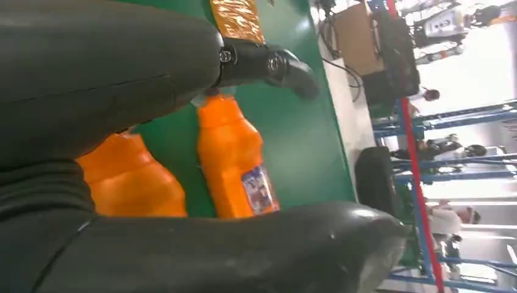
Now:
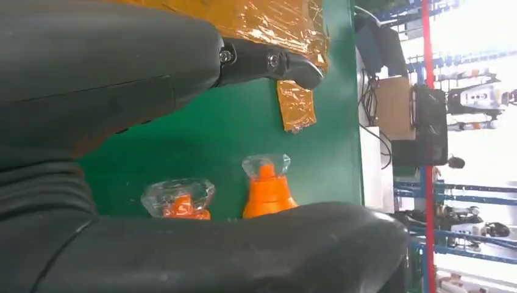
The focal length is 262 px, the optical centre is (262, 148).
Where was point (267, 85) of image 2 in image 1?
[201, 8]
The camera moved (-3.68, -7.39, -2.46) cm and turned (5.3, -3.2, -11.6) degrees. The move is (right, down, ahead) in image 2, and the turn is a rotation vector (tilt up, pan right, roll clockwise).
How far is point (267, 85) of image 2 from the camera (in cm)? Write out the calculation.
In image 1: (201, 8)
Lens distortion: small
Corrected for the turn = (201, 8) rotated by (-5.3, 3.2, 11.6) degrees = (244, 31)
Parallax in y = 31 − 85 = -54 px
Pixels from centre = 31 − 148 = -117 px
Depth = (focal length × move down − pixels from centre × move ahead) / parallax = (262 × (-7.39) − (-117) × (-2.46)) / (-54) = (-1936.18 − 287.82) / (-54) = -2224 / (-54) = 41.2 cm
